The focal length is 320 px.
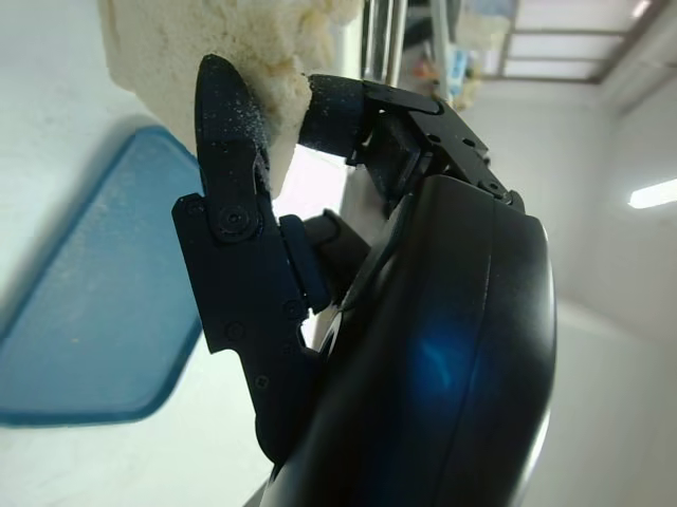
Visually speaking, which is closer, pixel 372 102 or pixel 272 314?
pixel 272 314

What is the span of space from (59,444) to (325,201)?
1.651ft

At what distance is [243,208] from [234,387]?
0.469 m

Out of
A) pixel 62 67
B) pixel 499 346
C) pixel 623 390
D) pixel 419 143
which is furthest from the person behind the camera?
pixel 623 390

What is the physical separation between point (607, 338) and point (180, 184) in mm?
3941

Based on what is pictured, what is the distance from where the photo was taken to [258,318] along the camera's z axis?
0.232 feet

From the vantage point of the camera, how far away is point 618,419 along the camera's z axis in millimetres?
2752

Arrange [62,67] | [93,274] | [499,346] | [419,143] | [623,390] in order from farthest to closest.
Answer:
1. [623,390]
2. [93,274]
3. [62,67]
4. [419,143]
5. [499,346]

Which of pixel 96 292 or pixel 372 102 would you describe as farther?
pixel 96 292

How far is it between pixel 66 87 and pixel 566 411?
3.960 m

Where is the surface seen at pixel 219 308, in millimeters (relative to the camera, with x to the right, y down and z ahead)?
(-24, 14, 71)

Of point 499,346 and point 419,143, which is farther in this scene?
point 419,143

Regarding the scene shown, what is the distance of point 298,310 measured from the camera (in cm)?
7.2

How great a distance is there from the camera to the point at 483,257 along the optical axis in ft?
0.204

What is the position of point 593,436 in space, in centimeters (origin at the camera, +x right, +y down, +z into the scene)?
(240.6, 170.5, 278.8)

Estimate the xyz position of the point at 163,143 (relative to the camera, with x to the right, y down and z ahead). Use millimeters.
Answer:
(-145, -93, 281)

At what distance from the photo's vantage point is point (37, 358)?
8.94 inches

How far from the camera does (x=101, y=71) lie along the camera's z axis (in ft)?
0.739

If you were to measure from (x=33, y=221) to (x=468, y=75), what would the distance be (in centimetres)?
222.6

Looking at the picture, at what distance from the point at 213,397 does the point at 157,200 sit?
0.285 m

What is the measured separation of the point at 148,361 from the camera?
31.8cm

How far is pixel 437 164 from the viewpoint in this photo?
0.299 ft

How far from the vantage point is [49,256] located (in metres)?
0.221
